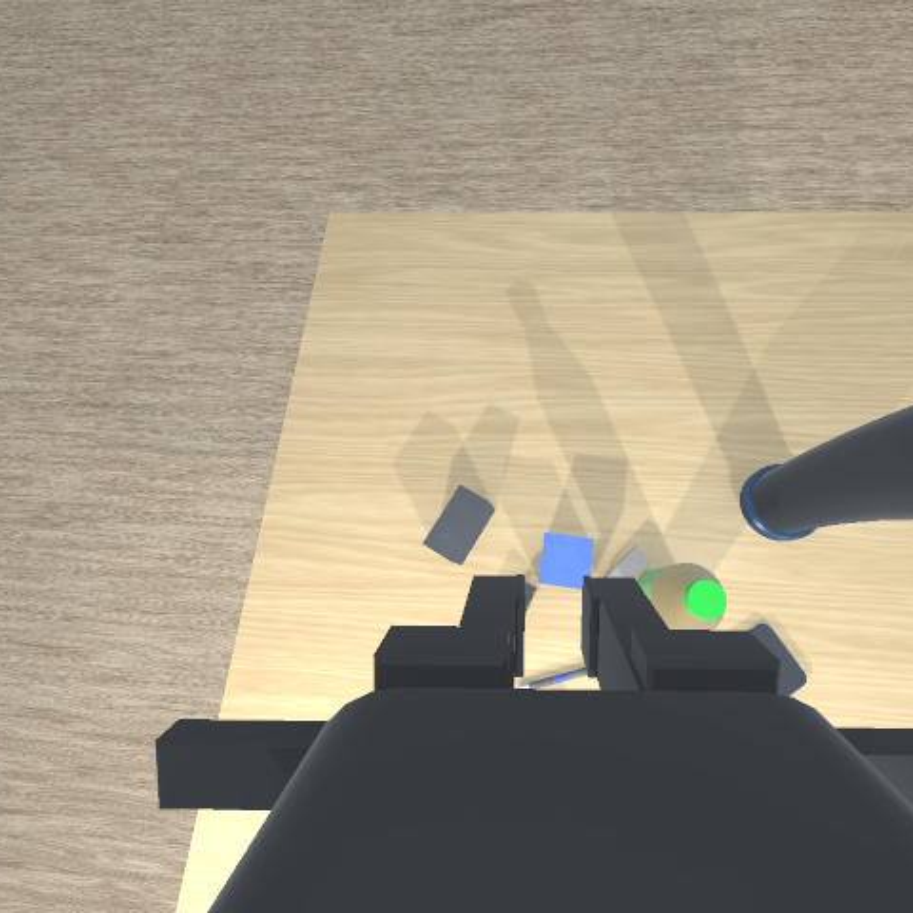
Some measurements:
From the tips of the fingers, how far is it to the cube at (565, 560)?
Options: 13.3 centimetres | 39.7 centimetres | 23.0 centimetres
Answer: 39.7 centimetres
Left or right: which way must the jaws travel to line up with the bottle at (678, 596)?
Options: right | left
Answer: right
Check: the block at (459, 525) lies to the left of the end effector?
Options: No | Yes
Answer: Yes
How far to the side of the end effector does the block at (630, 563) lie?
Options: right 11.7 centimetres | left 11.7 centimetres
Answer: right 11.7 centimetres
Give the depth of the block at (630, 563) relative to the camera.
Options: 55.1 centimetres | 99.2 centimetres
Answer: 55.1 centimetres
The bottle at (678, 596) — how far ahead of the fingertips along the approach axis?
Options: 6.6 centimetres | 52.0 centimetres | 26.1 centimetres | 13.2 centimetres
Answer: 26.1 centimetres
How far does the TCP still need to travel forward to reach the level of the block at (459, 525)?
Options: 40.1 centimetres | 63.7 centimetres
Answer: 40.1 centimetres
